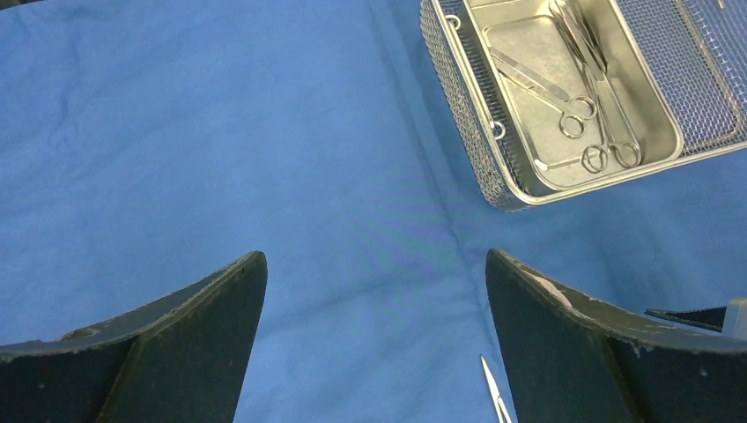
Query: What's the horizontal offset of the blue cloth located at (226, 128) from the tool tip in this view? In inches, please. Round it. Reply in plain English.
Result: I need to move sideways to line up with the blue cloth located at (226, 128), and the move is 6 inches to the left.
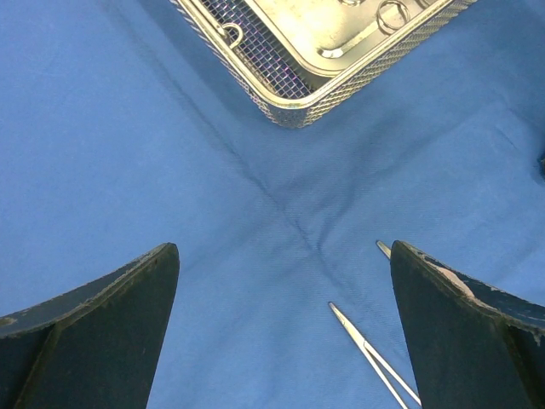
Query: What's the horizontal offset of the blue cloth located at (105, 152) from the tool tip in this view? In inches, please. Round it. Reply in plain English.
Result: I need to move sideways to line up with the blue cloth located at (105, 152), and the move is 6 inches to the left.
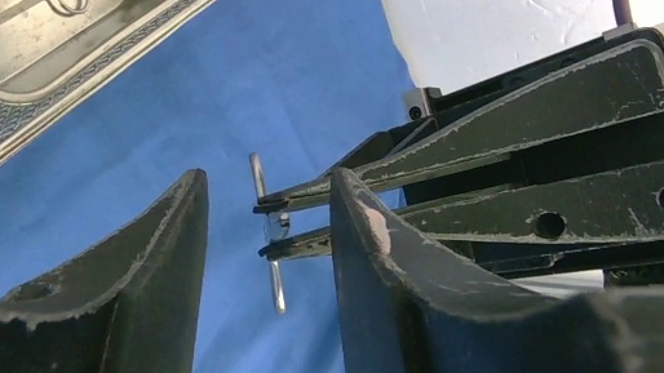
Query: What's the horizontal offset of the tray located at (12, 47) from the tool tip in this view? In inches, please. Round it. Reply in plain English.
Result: I need to move sideways to line up with the tray located at (12, 47), and the move is 5 inches to the left.
